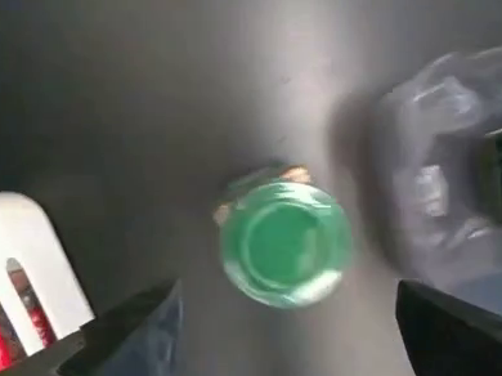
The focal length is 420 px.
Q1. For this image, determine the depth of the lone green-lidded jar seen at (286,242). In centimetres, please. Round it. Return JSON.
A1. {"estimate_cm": 13}

